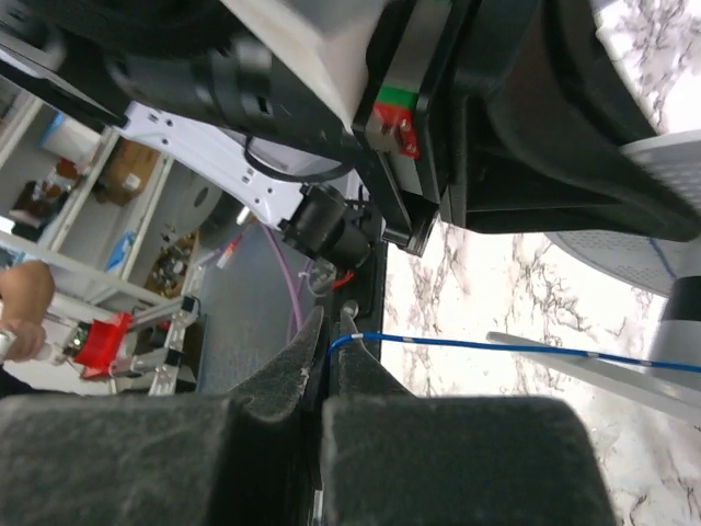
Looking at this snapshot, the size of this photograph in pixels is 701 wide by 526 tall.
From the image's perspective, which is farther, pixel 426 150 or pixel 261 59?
pixel 261 59

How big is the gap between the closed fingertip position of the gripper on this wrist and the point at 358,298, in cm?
42.6

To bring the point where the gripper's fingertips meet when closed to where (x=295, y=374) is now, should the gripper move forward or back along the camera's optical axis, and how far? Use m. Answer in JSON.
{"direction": "back", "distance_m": 0.058}

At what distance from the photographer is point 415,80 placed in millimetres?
80

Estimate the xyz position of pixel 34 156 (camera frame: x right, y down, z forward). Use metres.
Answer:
(-1.575, -0.542, 2.091)

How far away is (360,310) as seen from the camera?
562 mm

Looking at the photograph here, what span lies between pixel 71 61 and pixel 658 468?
16.24 inches

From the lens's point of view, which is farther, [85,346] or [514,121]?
[85,346]

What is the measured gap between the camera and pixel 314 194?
0.503 m

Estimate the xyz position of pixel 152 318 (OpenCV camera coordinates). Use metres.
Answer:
(-0.452, 0.117, 0.961)

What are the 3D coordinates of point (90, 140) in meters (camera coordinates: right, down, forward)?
(-1.328, -0.631, 2.139)

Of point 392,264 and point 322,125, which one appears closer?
point 322,125

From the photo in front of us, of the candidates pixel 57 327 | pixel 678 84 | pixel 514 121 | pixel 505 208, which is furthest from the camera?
pixel 57 327

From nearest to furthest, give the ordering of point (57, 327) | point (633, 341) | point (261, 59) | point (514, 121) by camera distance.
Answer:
point (514, 121) < point (261, 59) < point (633, 341) < point (57, 327)

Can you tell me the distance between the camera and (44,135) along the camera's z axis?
2.109 meters

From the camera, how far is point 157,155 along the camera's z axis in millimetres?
2427

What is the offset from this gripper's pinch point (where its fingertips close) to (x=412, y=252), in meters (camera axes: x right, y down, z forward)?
(0.028, -0.025, 0.015)

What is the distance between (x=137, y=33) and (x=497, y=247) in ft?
1.362

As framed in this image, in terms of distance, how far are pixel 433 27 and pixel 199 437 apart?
80mm

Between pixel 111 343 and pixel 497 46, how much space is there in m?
1.156

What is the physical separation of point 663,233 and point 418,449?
157 millimetres

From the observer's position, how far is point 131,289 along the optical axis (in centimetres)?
206.7

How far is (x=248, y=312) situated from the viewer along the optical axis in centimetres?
75.3

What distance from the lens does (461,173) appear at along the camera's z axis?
11.9cm

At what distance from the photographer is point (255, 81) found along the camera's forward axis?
128 millimetres

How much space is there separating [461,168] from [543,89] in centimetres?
2.8

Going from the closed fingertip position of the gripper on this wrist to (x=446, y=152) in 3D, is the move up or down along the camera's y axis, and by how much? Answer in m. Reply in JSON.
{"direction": "up", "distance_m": 0.048}
